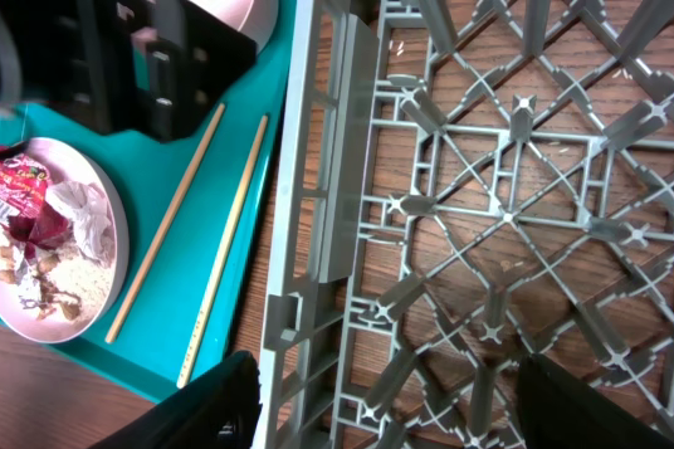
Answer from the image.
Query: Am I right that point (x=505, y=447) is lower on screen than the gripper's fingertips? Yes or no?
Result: Yes
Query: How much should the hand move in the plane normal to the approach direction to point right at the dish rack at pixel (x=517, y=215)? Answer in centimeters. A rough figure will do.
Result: 8 right, then 3 down
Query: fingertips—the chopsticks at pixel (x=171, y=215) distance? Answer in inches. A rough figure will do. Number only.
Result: 12
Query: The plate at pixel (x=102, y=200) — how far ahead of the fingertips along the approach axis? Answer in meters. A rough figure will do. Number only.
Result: 0.25
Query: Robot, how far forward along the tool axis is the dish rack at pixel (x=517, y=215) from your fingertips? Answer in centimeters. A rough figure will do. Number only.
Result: 16
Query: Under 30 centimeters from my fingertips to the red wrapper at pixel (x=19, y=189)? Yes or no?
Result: No
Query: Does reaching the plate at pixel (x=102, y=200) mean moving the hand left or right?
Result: left
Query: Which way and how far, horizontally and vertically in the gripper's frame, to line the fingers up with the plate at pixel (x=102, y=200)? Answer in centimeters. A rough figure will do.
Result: 25 left, then 6 down
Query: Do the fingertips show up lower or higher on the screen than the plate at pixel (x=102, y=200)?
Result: Lower
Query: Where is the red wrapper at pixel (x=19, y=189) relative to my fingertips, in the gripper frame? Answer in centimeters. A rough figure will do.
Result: 33 left, then 5 down, then 27 forward
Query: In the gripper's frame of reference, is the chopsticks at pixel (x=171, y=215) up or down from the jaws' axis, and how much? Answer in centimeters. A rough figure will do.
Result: 6 down
